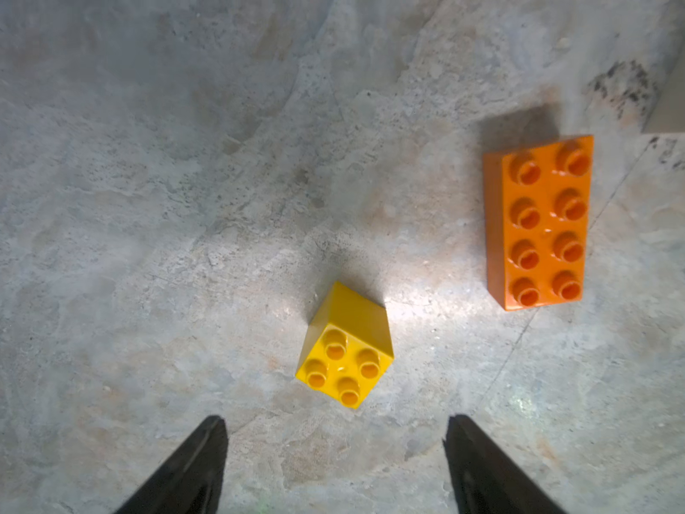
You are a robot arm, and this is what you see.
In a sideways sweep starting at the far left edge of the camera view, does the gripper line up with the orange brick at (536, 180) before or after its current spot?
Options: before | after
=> after
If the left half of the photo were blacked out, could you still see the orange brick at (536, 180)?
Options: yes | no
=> yes
